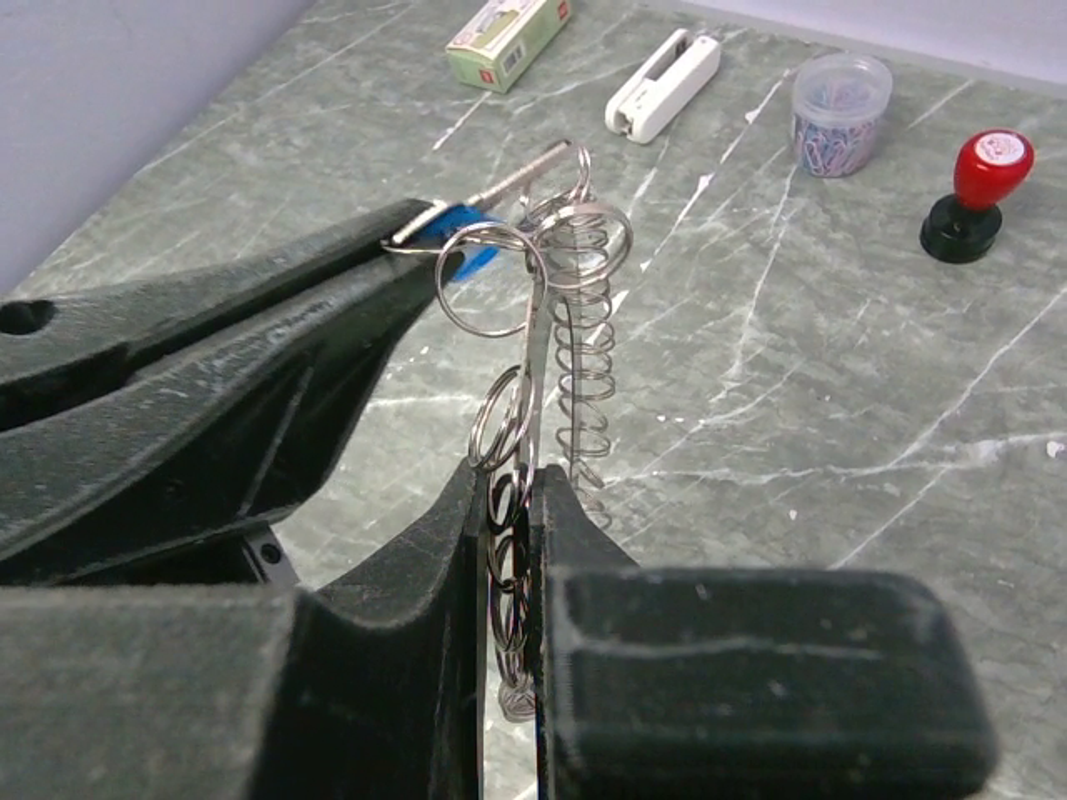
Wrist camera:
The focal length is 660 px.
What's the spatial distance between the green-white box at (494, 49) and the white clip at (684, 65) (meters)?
Just about 0.160 meters.
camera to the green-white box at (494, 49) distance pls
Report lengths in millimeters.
Roughly 543 millimeters from the viewpoint.
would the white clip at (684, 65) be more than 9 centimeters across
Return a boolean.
false
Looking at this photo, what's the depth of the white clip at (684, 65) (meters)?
It's about 0.499 meters away.
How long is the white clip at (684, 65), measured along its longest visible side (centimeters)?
Around 10.4 centimeters, longest side.
